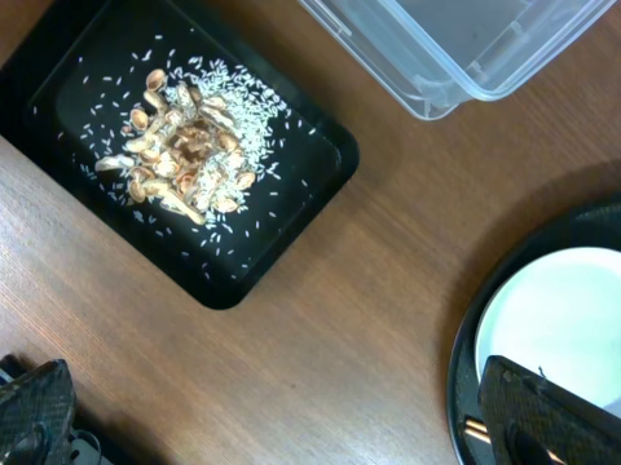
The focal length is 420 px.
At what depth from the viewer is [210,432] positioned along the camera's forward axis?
1.311 feet

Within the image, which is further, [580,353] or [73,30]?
[580,353]

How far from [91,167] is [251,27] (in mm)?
190

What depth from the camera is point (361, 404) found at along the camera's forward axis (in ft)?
1.331

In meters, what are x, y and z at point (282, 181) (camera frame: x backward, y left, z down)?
(-0.377, 0.025, -0.046)

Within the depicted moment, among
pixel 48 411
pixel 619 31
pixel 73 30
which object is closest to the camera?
pixel 48 411

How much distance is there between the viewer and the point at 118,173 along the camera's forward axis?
36.6 centimetres

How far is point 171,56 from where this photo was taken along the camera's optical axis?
0.360 m

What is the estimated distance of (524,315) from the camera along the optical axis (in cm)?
40.0

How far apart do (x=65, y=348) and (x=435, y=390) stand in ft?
1.168

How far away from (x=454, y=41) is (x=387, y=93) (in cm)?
7.3

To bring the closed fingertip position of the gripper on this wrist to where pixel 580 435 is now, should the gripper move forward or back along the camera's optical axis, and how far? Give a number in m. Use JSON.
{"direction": "back", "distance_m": 0.027}

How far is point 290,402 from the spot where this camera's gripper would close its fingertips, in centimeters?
33.3

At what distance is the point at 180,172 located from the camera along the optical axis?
0.363 metres

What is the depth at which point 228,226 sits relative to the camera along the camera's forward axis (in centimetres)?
37.8

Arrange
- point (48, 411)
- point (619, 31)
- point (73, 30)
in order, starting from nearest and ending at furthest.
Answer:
point (48, 411) → point (73, 30) → point (619, 31)

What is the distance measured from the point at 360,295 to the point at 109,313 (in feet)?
0.775

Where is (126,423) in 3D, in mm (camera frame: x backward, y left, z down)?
(-394, 179, 186)

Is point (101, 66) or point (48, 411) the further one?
point (101, 66)

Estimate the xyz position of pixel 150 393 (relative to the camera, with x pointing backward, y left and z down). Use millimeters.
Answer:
(-392, 154, 155)

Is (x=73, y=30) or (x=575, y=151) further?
(x=575, y=151)

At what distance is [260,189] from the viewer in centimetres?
37.6

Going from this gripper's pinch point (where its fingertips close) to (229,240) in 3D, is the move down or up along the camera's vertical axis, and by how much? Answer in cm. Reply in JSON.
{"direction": "up", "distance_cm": 2.6}

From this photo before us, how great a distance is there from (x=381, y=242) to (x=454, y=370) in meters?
0.138

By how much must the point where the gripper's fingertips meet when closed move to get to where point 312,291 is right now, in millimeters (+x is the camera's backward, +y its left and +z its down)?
(-297, -9, 21)

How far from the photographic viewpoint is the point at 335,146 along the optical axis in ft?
1.231

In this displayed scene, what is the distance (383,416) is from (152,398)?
0.224 metres
